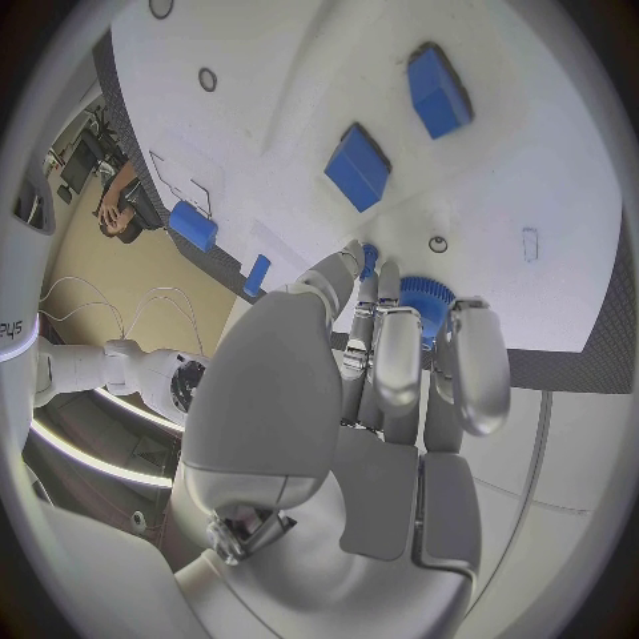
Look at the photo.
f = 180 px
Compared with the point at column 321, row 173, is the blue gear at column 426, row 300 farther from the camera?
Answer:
Yes
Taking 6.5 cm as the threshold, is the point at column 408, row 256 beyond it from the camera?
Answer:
Yes
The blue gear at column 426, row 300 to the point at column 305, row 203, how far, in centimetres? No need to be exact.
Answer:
10 cm
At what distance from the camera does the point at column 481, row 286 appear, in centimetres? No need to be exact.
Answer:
9 cm
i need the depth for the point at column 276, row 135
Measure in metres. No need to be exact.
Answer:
0.07 m
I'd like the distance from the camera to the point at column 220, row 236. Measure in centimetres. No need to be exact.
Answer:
23 cm
